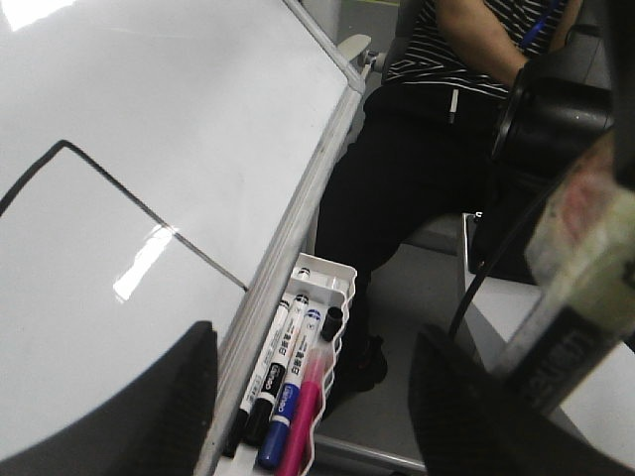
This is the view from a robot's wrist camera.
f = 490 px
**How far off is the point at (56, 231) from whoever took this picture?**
20.3 cm.

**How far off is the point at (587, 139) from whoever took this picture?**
34.7 cm.

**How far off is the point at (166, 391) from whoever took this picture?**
8.0 cm.

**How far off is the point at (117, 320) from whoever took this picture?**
20.7 cm.

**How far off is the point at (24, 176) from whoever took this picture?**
20.2 cm.

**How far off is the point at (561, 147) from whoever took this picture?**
35.5 cm.

